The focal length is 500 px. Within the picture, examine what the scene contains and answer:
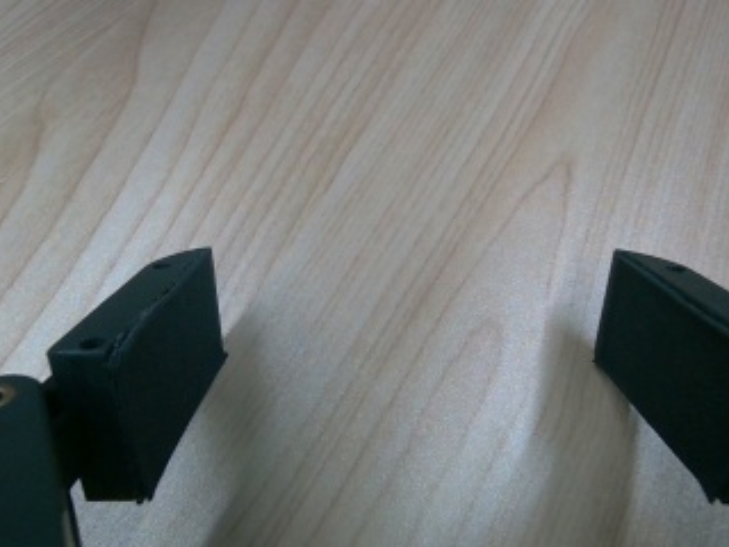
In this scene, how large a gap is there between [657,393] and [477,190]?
61mm

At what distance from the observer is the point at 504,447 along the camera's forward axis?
0.095m

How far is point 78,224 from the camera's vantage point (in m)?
0.118

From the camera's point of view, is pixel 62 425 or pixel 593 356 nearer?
pixel 62 425

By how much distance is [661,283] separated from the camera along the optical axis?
77 millimetres

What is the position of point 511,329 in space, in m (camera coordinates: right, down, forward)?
(0.032, 0.012, 0.106)

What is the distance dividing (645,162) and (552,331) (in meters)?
0.055

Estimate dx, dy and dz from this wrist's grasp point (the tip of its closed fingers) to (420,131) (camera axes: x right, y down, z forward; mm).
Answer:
(4, -39, 18)

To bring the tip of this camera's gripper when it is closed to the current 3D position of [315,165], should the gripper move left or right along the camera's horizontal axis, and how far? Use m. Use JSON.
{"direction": "left", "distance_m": 0.023}

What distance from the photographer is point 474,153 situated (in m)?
0.126

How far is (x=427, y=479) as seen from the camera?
0.093m

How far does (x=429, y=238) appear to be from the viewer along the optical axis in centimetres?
11.5

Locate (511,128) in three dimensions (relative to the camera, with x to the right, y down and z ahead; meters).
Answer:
(0.039, -0.038, 0.129)

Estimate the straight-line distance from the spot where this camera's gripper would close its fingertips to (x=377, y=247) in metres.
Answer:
0.012

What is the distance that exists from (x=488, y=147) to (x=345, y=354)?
65 millimetres

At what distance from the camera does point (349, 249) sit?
0.114 m

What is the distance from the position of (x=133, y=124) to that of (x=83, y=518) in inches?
3.70

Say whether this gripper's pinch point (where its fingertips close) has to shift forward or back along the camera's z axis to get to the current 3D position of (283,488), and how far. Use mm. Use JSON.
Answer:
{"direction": "back", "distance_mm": 19}

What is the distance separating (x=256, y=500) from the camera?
9.2 cm

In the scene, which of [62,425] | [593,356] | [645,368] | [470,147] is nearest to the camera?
[62,425]

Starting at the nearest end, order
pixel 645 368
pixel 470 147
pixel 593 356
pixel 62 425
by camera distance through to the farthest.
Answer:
1. pixel 62 425
2. pixel 645 368
3. pixel 593 356
4. pixel 470 147

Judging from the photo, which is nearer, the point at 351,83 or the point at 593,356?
the point at 593,356

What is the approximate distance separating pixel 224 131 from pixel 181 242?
34 millimetres

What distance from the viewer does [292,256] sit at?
4.48 inches

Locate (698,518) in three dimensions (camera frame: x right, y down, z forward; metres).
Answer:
(0.062, 0.045, 0.090)

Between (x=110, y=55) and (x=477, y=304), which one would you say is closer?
(x=477, y=304)

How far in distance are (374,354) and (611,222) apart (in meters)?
0.065
